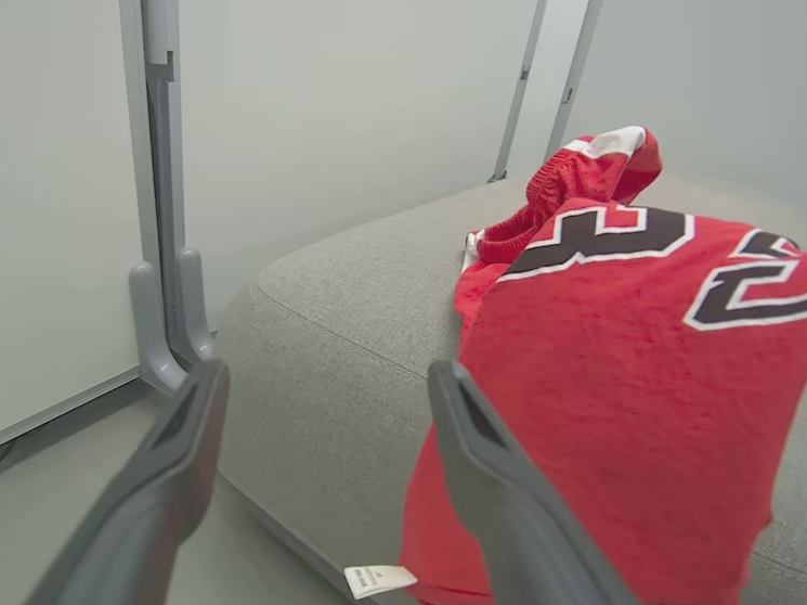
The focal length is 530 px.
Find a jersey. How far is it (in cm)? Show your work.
Pixel: (646, 312)
Endpoints: (462, 337), (784, 444)
Apparent span = sqrt((784 - 462)^2 + (444 - 337)^2) = 339 px
Physical span ≈ 10.9 cm
Depth = focal length * physical span / apparent span = 530 * 10.9 / 339 = 17.0 cm
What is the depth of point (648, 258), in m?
0.174
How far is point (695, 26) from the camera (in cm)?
107.2
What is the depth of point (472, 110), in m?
1.257
